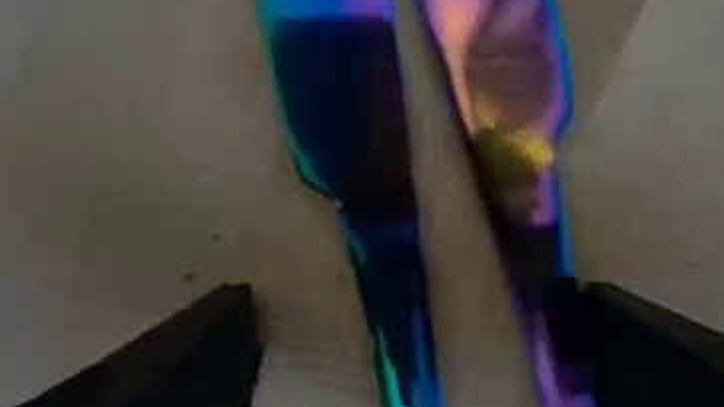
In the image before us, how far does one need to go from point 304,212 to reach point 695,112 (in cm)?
5.2

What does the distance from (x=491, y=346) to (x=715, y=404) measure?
0.101 ft

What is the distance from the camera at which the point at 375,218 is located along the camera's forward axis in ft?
0.282

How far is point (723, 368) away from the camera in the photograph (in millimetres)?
65

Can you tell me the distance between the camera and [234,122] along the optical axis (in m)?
0.082

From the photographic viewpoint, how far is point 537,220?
8.7 centimetres

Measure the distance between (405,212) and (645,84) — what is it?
0.035 m

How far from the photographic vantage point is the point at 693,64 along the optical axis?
0.082 meters

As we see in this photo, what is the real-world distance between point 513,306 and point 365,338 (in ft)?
0.068

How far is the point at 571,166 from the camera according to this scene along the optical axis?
0.279 feet

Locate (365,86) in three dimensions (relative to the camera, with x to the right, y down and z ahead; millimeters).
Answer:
(0, -15, 83)

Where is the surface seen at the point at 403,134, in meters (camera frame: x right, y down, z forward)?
(0.005, -0.009, 0.085)

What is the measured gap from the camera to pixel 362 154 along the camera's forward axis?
0.278 feet

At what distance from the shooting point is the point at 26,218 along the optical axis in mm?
83

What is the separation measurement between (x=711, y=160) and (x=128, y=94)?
0.076 m

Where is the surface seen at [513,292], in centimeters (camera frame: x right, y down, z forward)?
(2.1, 1.2, 8.9)

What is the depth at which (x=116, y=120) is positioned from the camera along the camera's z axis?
0.267ft

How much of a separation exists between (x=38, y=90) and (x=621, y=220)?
0.077 meters
